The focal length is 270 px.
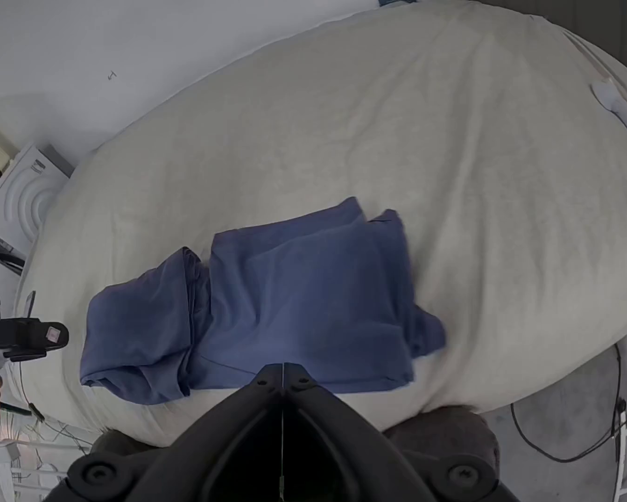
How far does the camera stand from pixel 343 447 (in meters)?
0.056

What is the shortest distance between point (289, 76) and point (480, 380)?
620mm

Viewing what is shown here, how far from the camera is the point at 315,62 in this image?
514 mm

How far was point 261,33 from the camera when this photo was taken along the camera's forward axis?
836mm

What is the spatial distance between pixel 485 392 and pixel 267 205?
29.9 centimetres

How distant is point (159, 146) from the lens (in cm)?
54.4

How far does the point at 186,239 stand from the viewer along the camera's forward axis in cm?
33.1

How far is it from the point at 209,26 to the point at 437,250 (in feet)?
3.860

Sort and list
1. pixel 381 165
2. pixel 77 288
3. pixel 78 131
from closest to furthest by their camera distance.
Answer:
1. pixel 381 165
2. pixel 77 288
3. pixel 78 131

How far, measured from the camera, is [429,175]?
26.9 cm

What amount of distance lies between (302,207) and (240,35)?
40.29 inches

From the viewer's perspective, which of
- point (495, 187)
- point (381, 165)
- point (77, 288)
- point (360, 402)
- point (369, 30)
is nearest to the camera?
point (360, 402)

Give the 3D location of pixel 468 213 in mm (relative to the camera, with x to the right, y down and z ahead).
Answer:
(153, -37, 234)

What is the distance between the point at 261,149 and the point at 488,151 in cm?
31.4

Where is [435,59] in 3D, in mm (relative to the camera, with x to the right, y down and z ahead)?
(243, -360, 389)

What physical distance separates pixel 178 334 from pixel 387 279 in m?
0.205

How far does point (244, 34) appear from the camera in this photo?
827 mm

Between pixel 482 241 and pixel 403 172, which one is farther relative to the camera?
pixel 403 172

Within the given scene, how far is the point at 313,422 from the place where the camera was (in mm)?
68

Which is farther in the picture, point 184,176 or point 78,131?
point 78,131

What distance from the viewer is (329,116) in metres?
0.372

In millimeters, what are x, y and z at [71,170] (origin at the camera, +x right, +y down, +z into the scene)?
(-1472, -516, 1122)
